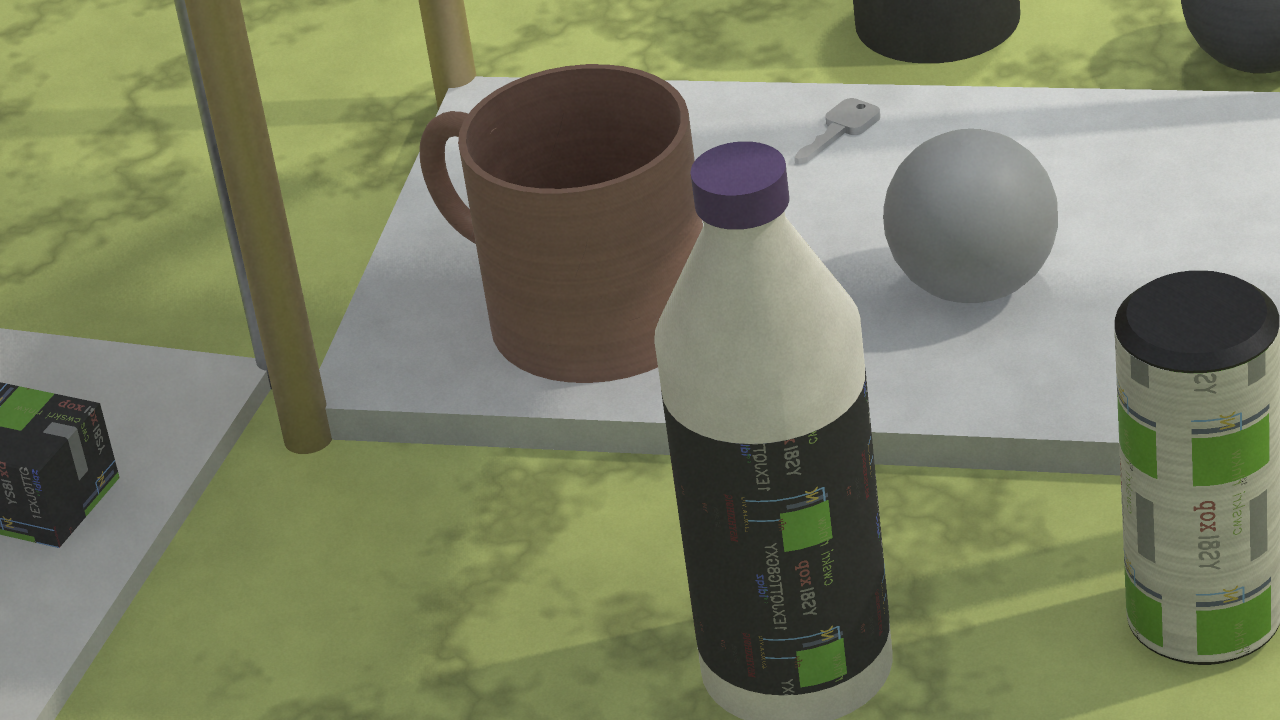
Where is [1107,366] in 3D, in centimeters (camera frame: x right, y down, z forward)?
(17.5, 0.2, 130.8)

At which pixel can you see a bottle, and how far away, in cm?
[772, 455], 112.2 cm

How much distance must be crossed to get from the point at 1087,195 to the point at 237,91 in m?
0.356

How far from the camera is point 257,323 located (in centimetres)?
131.8

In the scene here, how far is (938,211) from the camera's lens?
130.8 centimetres

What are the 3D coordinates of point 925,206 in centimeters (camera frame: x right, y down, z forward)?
(10.7, -5.8, 131.1)

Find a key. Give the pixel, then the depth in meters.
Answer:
(840, 123), 1.453 meters

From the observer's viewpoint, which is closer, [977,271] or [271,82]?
[977,271]

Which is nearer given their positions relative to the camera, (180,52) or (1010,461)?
(1010,461)

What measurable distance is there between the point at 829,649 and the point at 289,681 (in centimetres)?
20.0

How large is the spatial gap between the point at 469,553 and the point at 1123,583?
240 millimetres

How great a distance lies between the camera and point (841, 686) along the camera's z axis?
3.897ft

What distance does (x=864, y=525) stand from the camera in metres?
1.161

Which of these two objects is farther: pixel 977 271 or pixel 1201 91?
pixel 1201 91

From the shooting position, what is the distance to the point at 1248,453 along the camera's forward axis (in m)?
1.139

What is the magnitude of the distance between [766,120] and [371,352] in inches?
8.29

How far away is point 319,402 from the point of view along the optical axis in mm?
1338

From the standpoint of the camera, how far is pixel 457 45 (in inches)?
59.27

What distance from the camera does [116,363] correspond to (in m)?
1.393
